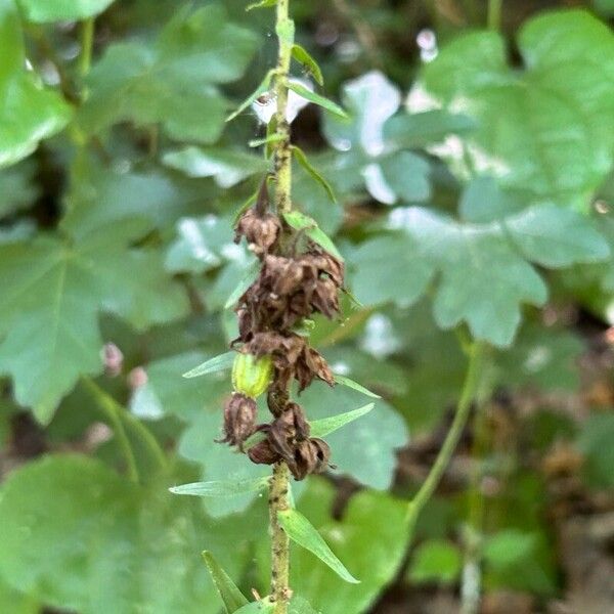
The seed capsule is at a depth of twenty-seven centimetres.
